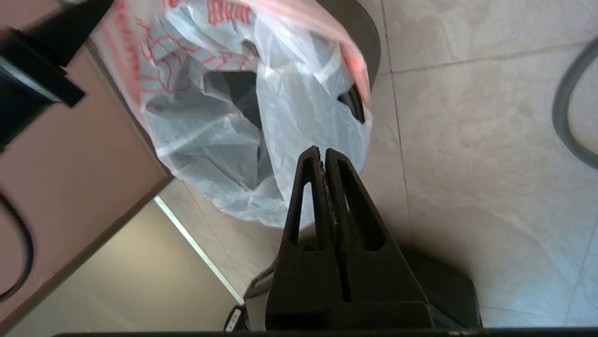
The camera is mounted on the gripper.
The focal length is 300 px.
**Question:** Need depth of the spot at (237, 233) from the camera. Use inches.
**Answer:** Roughly 34.9 inches.

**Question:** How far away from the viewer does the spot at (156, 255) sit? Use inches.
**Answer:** 43.6 inches from the camera.

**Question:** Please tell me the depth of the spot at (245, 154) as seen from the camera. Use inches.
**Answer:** 14.9 inches from the camera.

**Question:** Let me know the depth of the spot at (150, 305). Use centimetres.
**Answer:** I'd estimate 115.6 centimetres.

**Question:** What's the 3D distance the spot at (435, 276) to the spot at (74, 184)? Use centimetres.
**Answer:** approx 79.0 centimetres

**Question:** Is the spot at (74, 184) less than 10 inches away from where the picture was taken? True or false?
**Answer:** False

